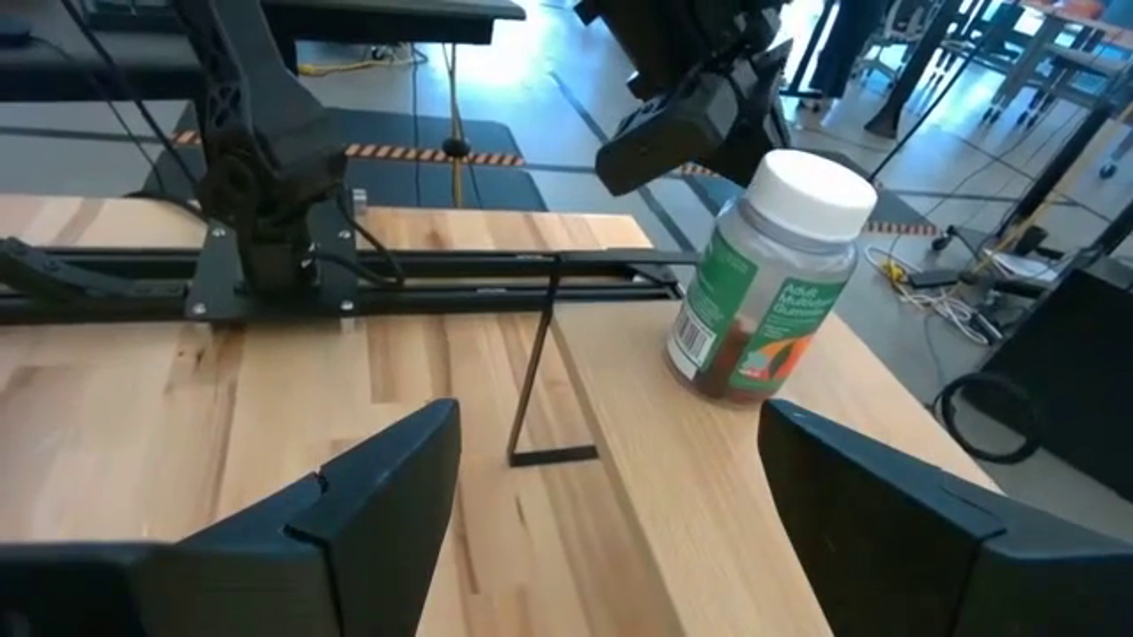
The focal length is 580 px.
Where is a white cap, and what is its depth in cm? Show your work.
Position in the image: (808, 193)
Endpoints: (757, 168), (865, 222)
Apparent size = √((865 − 757)² + (222 − 168)²) = 121 px
Actual size ≈ 4.8 cm
Distance from the camera = focal length × actual size ÷ apparent size = 580 × 4.8 ÷ 121 = 23.0 cm
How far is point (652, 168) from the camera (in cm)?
22.7
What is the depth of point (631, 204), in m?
2.640
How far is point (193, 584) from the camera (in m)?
0.040
